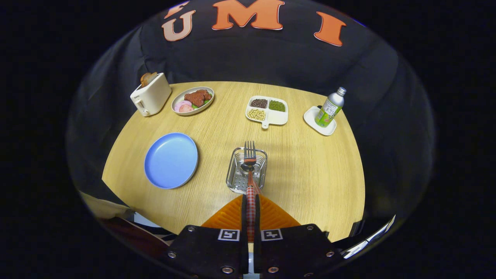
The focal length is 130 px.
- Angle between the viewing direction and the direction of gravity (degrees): 32°
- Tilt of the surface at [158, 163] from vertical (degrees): 84°
